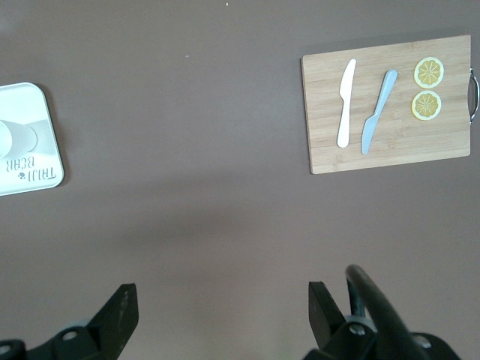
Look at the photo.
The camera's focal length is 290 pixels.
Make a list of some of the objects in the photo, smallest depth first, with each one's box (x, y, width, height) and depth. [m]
- white cup: [0, 120, 38, 38], 0.546 m
- light blue knife: [362, 69, 36, 86], 0.577 m
- lemon slice: [414, 57, 30, 31], 0.577 m
- white knife: [337, 59, 19, 89], 0.583 m
- lemon slice: [412, 90, 30, 31], 0.587 m
- wooden cutting board: [302, 35, 168, 139], 0.599 m
- white tray: [0, 82, 64, 114], 0.620 m

